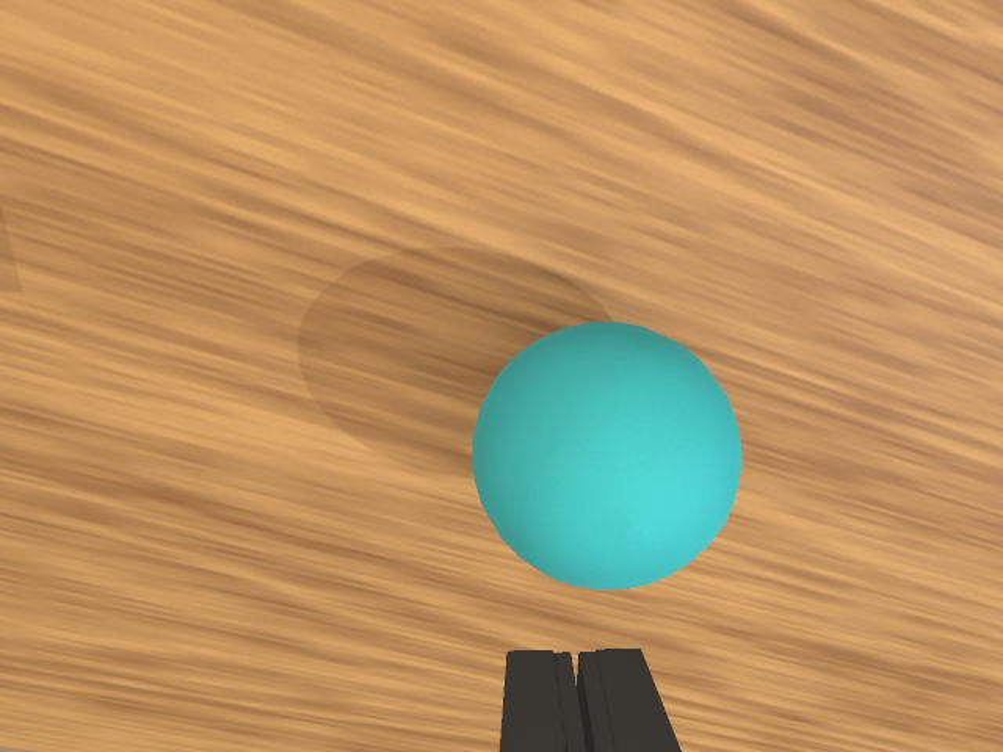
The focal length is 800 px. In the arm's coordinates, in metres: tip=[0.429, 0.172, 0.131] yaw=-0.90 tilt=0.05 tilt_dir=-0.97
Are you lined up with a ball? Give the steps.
Ball: pixel (607, 456)
Going straight down, the gripper lands at: (521, 461)
Offset right in the picture ≈ 0.017 m
Offset up in the picture ≈ 0.006 m
Picture right, in the arm's axes = (cos(yaw), sin(yaw)) = (cos(-0.90), sin(-0.90)) = (0.622, -0.783)
Picture up, in the arm's axes = (-sin(yaw), cos(yaw)) = (0.783, 0.622)
Move = offset right * picture right + offset up * picture up = 0.017 * (0.622, -0.783) + 0.006 * (0.783, 0.622) = (0.015, -0.010) m
New position = tip + move = (0.429, 0.172) + (0.015, -0.010) = (0.444, 0.162) m
Length of the move = sqrt(0.015^2 + (-0.010)^2) = 0.018 m
Lined up (within 0.02 m)? 0.018 < 0.02, so yes
